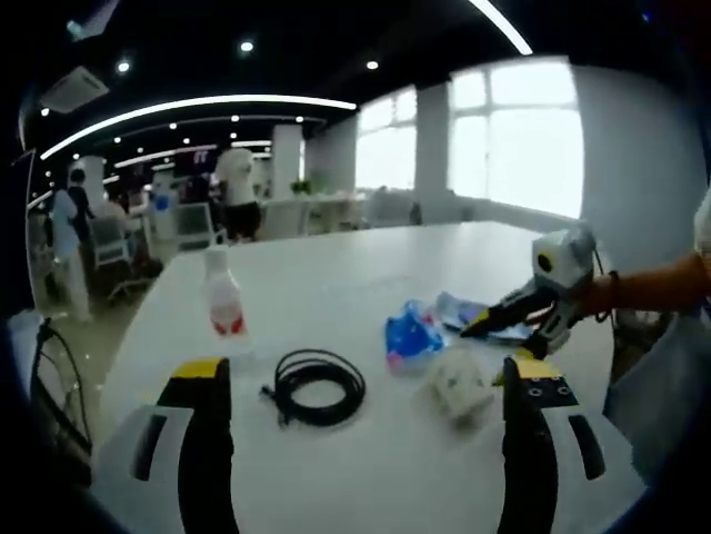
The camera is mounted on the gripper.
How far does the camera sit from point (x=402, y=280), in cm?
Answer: 61.9 centimeters.
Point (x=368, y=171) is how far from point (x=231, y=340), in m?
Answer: 4.356 meters.
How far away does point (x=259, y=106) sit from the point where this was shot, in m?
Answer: 3.930 meters.
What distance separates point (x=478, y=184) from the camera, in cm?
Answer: 244.3 centimeters.
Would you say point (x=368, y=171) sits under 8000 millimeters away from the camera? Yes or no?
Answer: Yes.
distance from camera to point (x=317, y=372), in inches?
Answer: 11.3 inches.
